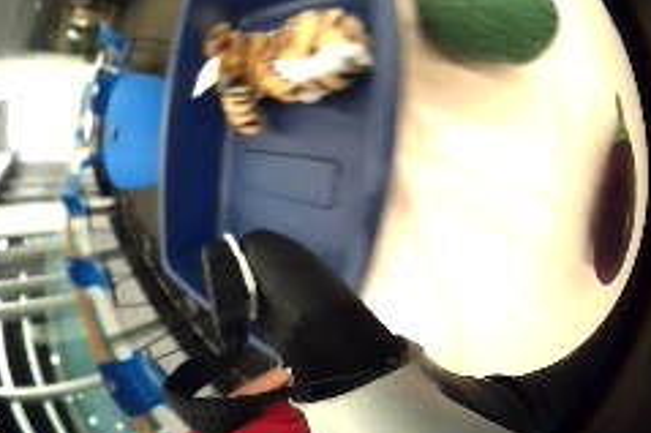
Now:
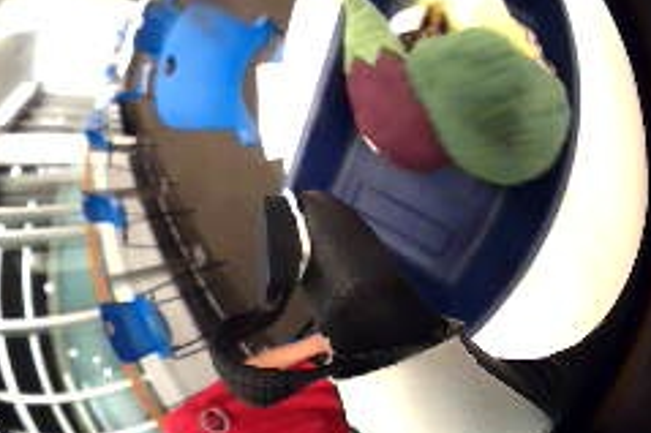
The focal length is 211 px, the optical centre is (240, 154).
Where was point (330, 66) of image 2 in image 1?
[168, 123]
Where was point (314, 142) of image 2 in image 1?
[173, 185]
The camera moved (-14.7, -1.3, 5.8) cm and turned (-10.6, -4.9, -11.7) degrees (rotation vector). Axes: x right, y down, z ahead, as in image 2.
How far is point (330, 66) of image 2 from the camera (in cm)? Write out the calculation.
In image 1: (168, 123)
Lens distortion: too large to triangulate
Depth ~ 19.6 cm
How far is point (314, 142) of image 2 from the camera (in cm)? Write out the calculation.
In image 1: (173, 185)
Lens distortion: small
Corrected for the turn = (173, 185) rotated by (10.6, 4.9, 11.7) degrees = (192, 134)
Shift in x = 192 - 314 = -122 px
Pixels from centre = 192 - 240 = -48 px
Depth = (focal length * move right - pixels from centre * move ahead) / shift = (211 * (-14.7) - (-48) * 5.8) / (-122) = (-3101.7 - (-278.4)) / (-122) = -2823.3 / (-122) = 23.1 cm
